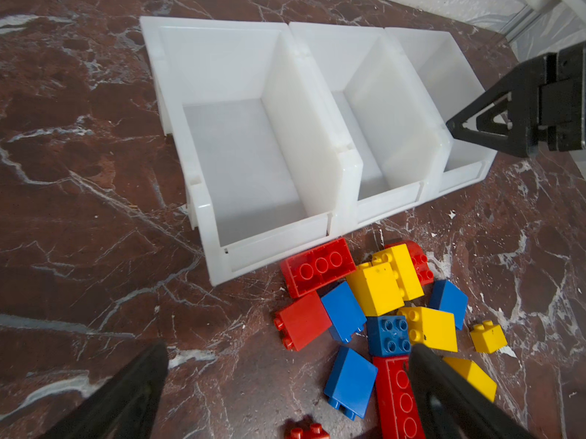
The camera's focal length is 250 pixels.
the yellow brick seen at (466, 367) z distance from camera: 23.4cm
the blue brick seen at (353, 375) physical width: 3.7cm
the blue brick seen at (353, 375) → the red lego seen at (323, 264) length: 8.9cm
